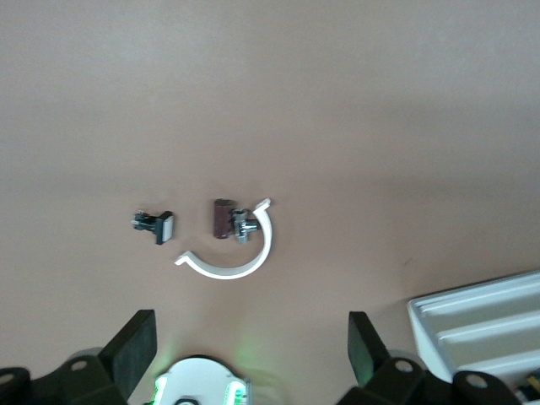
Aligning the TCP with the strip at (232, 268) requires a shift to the left.
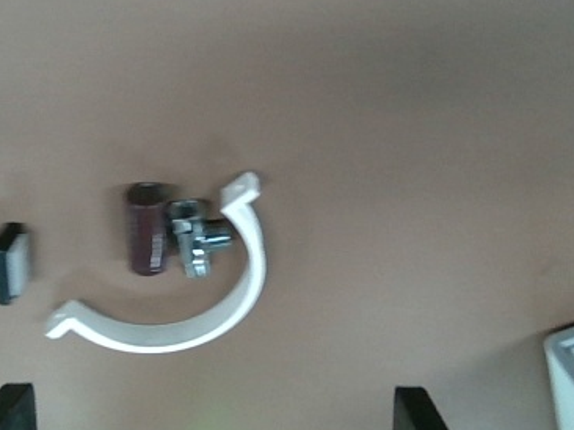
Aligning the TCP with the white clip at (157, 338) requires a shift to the left.
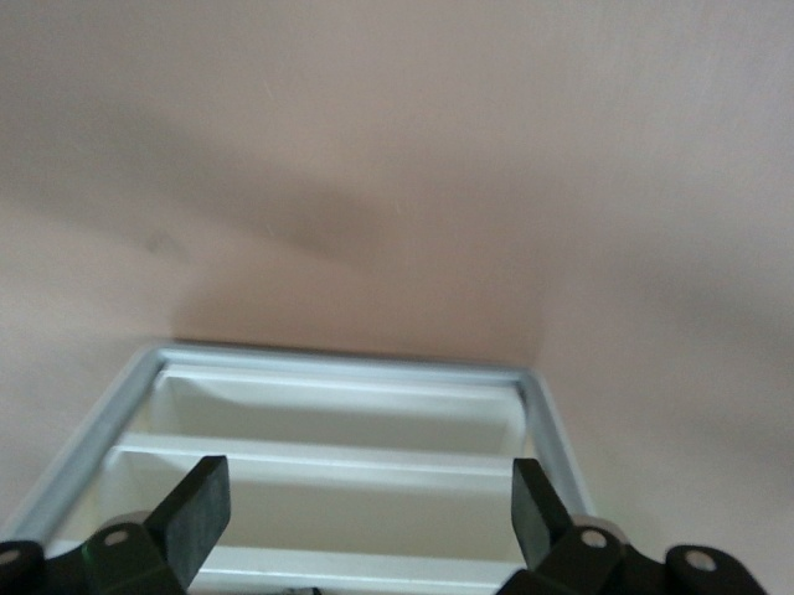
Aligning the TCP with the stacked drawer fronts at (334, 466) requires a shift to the left.
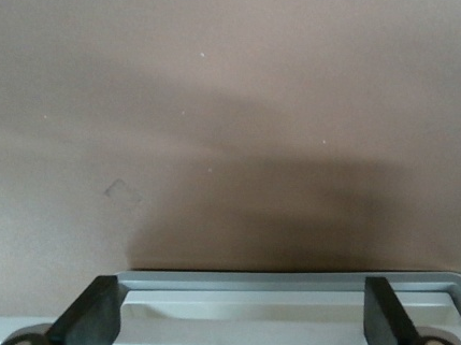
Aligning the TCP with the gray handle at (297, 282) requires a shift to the right.
